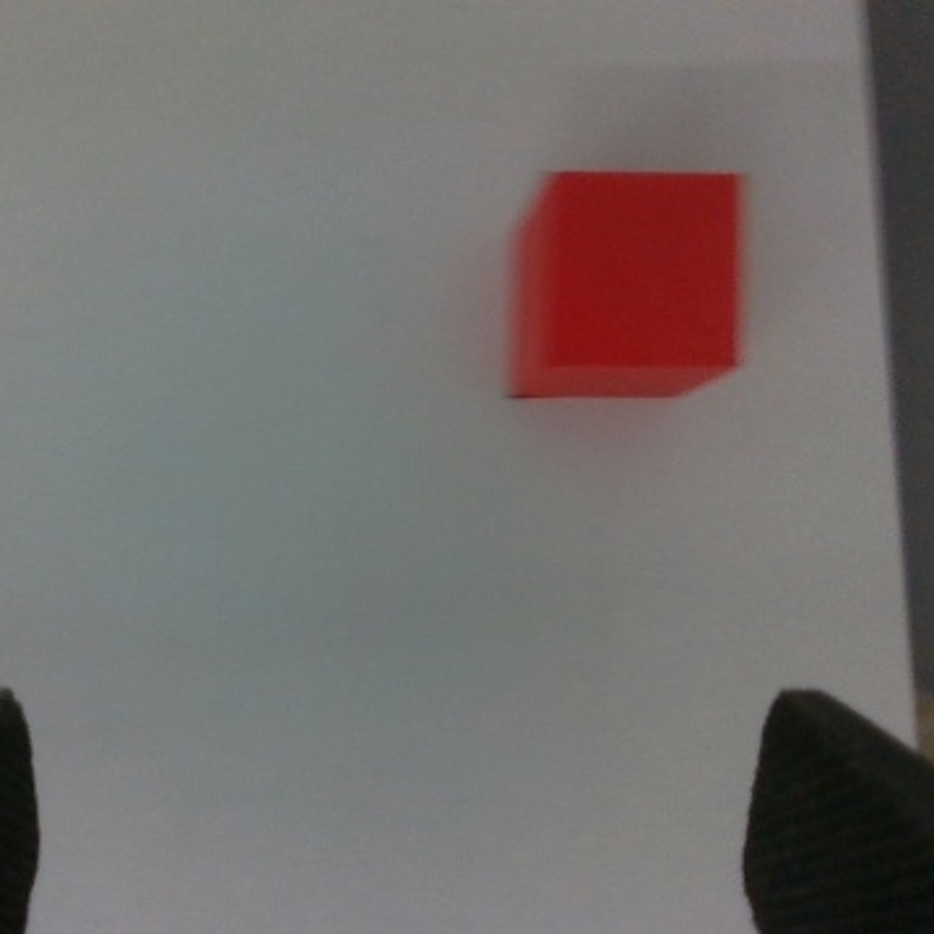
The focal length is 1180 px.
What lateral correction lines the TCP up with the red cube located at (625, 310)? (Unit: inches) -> The lateral offset of the red cube located at (625, 310) from the gripper fingertips is 2.6in to the right.
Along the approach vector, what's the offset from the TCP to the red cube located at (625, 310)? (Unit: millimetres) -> The forward offset of the red cube located at (625, 310) from the gripper's fingertips along the tool axis is 188mm.
